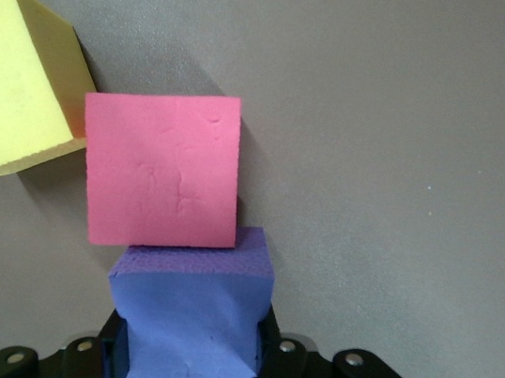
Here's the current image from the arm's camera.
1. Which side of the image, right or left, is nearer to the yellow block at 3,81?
Left.
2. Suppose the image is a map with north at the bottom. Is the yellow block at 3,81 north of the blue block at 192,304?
No.
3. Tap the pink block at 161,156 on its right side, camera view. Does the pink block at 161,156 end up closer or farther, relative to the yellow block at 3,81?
Closer.
